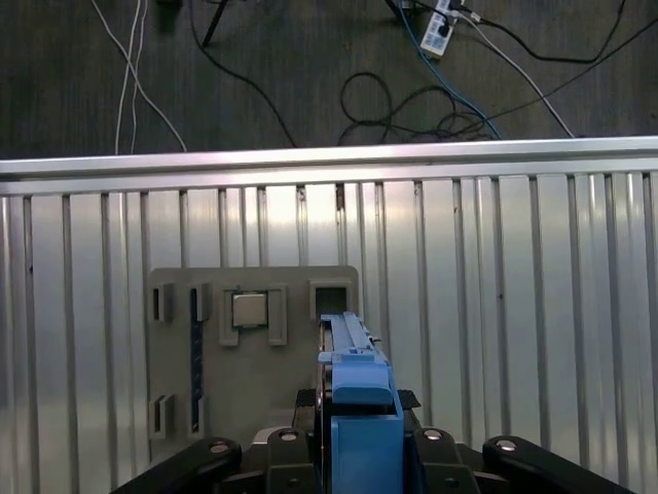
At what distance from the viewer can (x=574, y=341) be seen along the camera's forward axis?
0.42m

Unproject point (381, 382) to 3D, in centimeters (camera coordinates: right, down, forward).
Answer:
(1.7, 4.0, 12.4)

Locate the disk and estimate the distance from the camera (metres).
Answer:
(361, 402), 0.123 metres

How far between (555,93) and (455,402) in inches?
48.98

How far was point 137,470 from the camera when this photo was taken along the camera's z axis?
40.3 centimetres

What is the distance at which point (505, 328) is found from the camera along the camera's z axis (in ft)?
1.37

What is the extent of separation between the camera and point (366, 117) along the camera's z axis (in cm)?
126.9

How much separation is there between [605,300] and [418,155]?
0.799 feet

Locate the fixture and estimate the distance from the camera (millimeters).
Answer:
(257, 381), 403 millimeters

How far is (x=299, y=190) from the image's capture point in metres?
0.42

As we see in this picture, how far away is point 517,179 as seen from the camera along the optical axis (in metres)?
0.42

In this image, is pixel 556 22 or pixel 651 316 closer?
pixel 651 316

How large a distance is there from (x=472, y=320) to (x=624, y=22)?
1.44 meters

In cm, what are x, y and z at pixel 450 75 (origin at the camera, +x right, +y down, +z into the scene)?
(39.0, -55.2, 127.3)

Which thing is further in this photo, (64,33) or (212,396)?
(64,33)

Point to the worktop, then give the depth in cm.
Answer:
(514, 308), 41.6 cm

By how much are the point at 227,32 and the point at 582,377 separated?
130.8 cm

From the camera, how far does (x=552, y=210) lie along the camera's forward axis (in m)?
0.42

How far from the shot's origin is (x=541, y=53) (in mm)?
1286

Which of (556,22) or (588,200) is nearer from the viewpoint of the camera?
(588,200)
